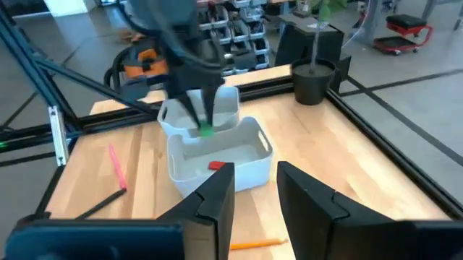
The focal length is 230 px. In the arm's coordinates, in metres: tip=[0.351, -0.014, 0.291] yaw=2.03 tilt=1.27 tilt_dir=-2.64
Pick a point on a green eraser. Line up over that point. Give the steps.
Green eraser: pixel (206, 130)
Spot straight below the gripper: below the picture
Offset right in the picture ~ -0.071 m
Offset up in the picture ~ 0.218 m
Picture right, in the arm's axes = (cos(yaw), sin(yaw)) = (cos(2.03), sin(2.03)) = (-0.443, 0.896)
Picture up, in the arm's axes = (-sin(yaw), cos(yaw)) = (-0.896, -0.443)
Move = offset right * picture right + offset up * picture up = -0.071 * (-0.443, 0.896) + 0.218 * (-0.896, -0.443) = (-0.164, -0.160) m
Target = tip + move = (0.351, -0.014) + (-0.164, -0.160) = (0.187, -0.174) m
Length of the move = sqrt((-0.164)**2 + (-0.160)**2) = 0.229 m
Lined up already (within 0.02 m)? 0.229 >= 0.02, so no
